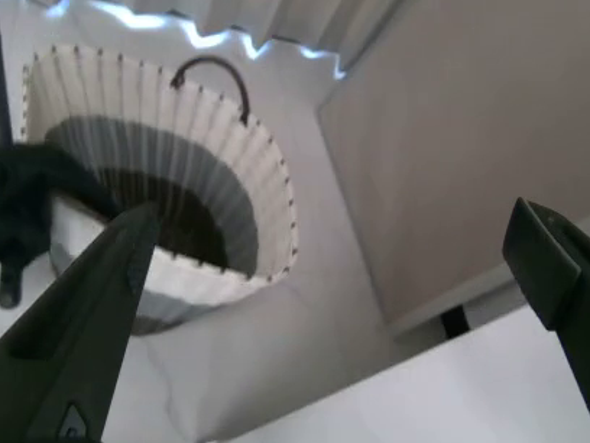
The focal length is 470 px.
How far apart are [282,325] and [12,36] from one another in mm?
1081

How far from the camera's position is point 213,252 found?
1.08 meters

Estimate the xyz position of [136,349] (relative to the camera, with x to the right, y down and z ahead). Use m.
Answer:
(-0.351, 0.284, 1.024)

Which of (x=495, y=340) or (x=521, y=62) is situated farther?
(x=521, y=62)

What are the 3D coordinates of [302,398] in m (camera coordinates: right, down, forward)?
(0.019, 0.439, 1.144)

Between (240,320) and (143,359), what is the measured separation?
0.25 meters

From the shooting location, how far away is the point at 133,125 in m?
0.92

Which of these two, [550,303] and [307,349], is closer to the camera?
[550,303]

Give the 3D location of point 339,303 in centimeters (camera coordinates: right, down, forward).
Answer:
(12.5, 23.3, 132.0)

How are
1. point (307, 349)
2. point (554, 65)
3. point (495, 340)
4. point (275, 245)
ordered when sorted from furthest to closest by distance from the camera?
point (307, 349) > point (554, 65) > point (275, 245) > point (495, 340)

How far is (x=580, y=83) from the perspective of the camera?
0.94 m

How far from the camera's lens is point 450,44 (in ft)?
4.01

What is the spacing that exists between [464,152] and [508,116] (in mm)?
137

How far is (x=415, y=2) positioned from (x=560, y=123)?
1.966ft

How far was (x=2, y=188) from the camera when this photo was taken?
1.846ft

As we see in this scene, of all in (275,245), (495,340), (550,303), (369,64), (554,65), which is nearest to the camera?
(550,303)

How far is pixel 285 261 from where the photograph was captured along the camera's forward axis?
2.511 feet

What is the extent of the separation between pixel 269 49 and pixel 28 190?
1311mm

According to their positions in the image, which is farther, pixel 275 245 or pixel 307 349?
pixel 307 349

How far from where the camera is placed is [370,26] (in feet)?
5.57

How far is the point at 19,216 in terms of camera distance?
22.68 inches

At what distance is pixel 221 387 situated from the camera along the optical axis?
3.501ft

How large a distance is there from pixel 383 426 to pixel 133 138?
76.5cm
